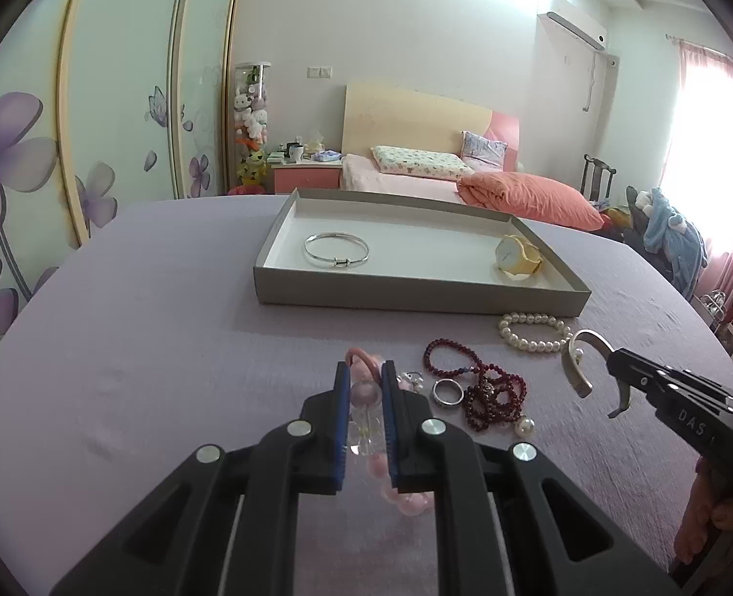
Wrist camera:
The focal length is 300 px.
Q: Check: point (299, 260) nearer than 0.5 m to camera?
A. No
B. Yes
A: B.
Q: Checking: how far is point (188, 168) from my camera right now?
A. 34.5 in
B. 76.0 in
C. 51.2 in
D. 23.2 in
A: C.
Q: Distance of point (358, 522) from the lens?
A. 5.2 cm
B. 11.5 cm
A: B.
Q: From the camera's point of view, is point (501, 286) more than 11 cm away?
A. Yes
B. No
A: A.
